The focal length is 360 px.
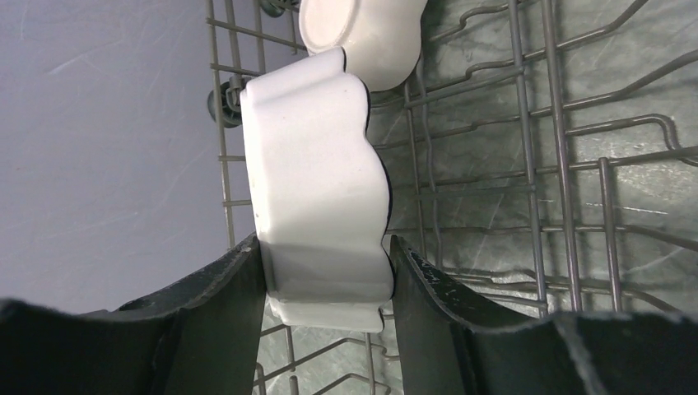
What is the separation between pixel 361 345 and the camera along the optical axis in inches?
11.19

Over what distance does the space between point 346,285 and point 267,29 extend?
241 mm

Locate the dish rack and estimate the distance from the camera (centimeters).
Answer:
(536, 164), 18.0 centimeters

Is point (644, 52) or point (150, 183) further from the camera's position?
point (150, 183)

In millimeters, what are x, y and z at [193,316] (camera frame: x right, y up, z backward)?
(-32, -24, -73)

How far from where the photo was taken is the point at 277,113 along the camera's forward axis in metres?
0.13

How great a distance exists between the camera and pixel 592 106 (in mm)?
162

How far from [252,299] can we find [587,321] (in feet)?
0.33

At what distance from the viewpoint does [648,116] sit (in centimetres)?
14.7

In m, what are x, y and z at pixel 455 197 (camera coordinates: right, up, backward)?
(0.065, 0.001, -0.213)

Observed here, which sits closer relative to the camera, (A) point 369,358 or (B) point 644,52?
(B) point 644,52

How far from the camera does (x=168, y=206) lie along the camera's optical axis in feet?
1.12

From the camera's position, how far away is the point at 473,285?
0.681 ft

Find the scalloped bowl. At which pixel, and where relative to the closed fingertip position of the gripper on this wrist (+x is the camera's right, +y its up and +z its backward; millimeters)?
(317,164), offset (-5, 30, 24)

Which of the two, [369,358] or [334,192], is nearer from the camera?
[334,192]

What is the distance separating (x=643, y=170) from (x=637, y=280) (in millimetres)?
48

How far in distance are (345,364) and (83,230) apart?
0.25 m

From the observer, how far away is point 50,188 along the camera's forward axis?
27.4 cm

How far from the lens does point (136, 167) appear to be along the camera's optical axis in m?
0.31
